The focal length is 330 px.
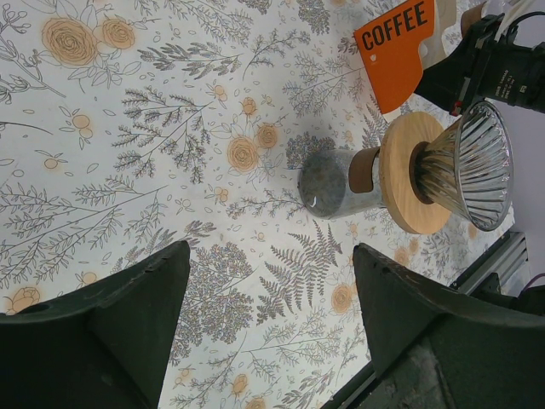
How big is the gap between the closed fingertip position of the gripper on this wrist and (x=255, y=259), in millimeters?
228

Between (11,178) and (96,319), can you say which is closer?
(96,319)

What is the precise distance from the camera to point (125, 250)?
0.960 ft

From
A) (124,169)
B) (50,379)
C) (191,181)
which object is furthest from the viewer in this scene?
(191,181)

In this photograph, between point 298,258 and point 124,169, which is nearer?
point 124,169

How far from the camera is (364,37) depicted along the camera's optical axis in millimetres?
467

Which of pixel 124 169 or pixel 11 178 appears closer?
pixel 11 178

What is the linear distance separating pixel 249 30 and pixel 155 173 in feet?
0.656

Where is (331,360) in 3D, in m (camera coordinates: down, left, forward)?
(0.203, -0.077, 0.437)

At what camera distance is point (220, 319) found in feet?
1.130

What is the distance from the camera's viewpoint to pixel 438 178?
10.87 inches

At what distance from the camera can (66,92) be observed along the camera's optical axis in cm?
26.9

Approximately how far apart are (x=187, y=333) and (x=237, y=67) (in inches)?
11.18

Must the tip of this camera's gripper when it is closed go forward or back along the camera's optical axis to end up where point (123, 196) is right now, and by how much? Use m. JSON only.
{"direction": "forward", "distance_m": 0.144}

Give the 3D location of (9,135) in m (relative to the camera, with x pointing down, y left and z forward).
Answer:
(-0.055, 0.199, 0.247)

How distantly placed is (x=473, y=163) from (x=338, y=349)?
0.287 metres

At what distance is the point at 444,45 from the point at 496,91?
346 mm

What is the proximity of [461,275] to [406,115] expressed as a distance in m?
0.492

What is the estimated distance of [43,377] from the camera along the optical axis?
0.059 m

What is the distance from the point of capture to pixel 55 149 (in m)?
0.264

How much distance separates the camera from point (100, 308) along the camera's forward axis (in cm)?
7.5

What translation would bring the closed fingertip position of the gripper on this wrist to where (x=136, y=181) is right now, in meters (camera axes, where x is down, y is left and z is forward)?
(-0.043, 0.122, 0.150)

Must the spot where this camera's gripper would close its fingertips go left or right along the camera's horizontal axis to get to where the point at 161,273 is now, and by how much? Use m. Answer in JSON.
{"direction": "left", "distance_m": 0.036}

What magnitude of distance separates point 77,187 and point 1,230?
0.059m

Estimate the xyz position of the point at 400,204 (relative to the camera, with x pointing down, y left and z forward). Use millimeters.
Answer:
(-3, -113, 294)

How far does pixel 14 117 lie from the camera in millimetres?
249

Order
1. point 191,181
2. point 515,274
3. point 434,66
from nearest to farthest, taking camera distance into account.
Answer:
1. point 191,181
2. point 434,66
3. point 515,274
